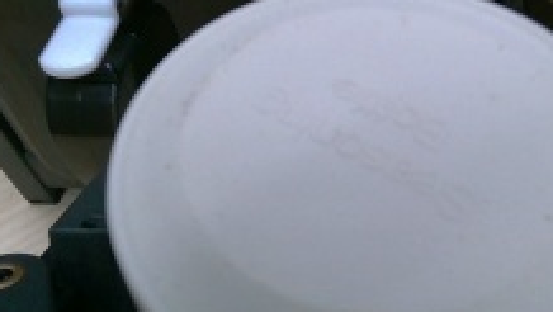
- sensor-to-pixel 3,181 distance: 22.5 cm
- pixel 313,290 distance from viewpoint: 6.2 cm
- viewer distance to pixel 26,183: 20.6 cm
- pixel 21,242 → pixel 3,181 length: 3.2 cm
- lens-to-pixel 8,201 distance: 21.9 cm
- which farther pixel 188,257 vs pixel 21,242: Pixel 21,242
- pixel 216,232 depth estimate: 6.8 cm
